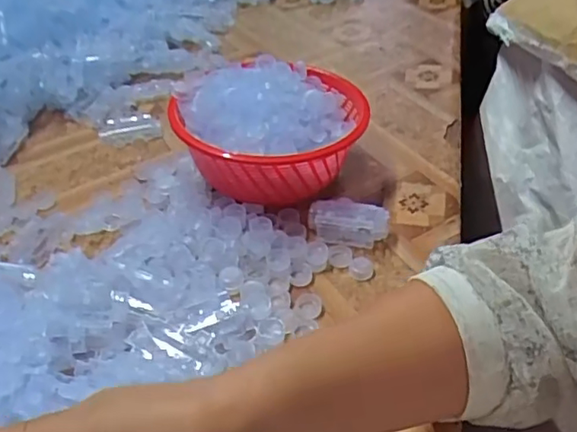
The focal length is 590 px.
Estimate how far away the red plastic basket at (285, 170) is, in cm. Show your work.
Endpoints: (178, 138), (366, 97)
Real size ~ 18.3 cm
Apparent size = sqrt((366 - 178)**2 + (138 - 97)**2) = 192 px
Depth = focal length * real size / apparent size = 590 * 18.3 / 192 = 56.2 cm
